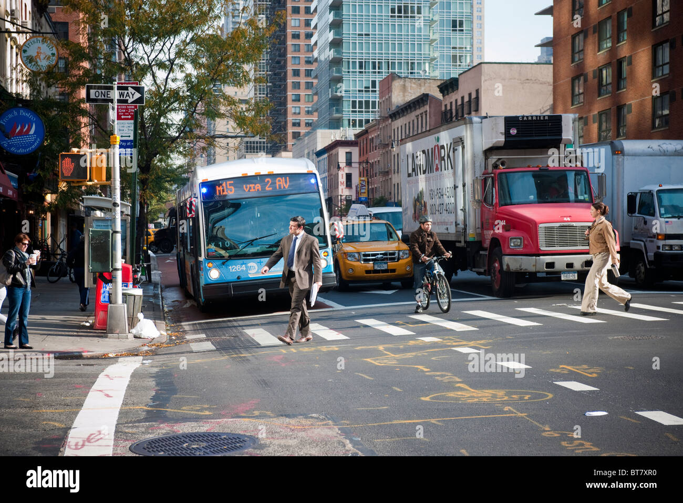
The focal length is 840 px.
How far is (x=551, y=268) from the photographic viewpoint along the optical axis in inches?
703

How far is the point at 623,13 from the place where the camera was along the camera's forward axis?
1834 inches

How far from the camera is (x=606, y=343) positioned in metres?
11.3

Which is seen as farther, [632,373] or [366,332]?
[366,332]

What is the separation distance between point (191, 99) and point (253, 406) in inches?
731

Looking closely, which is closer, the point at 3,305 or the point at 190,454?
the point at 190,454

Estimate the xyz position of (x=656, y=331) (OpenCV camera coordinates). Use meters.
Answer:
(4.69, 1.19, 12.48)

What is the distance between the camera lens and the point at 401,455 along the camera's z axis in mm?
5637

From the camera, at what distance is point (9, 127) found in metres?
22.9

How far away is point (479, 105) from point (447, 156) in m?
52.3

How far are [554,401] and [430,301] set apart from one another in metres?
10.7

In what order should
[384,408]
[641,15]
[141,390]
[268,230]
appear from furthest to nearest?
[641,15], [268,230], [141,390], [384,408]

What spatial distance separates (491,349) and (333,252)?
40.2 ft

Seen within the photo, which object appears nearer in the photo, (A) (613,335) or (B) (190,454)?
(B) (190,454)

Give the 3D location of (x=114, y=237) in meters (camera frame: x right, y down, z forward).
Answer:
(-3.88, -0.24, 14.39)

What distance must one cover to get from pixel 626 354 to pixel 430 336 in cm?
330

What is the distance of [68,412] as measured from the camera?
755cm

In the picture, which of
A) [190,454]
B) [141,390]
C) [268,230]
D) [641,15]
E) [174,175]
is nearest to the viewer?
[190,454]

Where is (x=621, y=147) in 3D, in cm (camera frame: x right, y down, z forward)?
(748, -277, 2245)

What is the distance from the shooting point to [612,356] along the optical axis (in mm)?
10094

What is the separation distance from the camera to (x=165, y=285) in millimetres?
29906

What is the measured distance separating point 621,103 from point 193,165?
2709 centimetres

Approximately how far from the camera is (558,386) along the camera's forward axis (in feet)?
27.1
